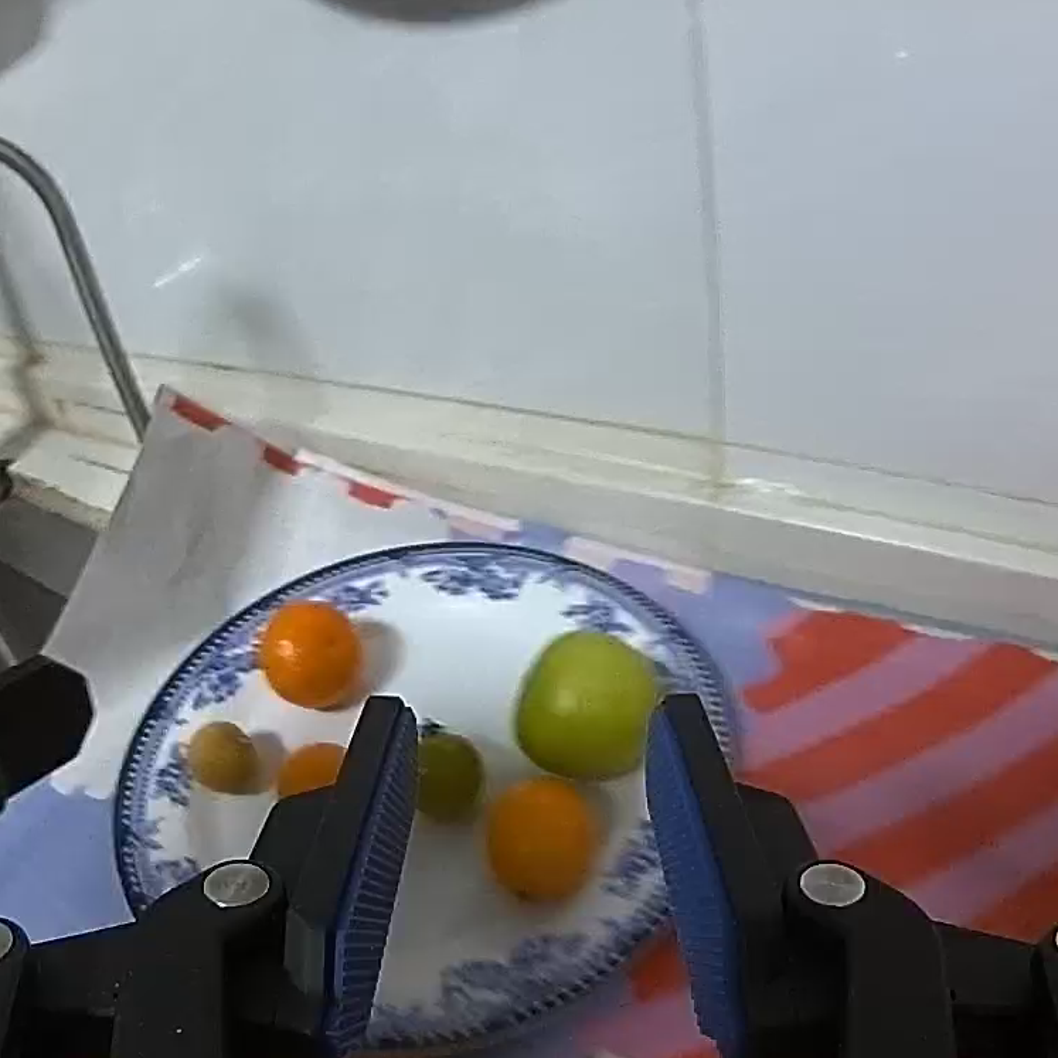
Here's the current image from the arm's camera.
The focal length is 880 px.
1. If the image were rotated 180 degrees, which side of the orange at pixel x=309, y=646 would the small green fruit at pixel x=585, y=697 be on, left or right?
left
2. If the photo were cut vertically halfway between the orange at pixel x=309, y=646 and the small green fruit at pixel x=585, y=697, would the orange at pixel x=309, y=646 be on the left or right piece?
left
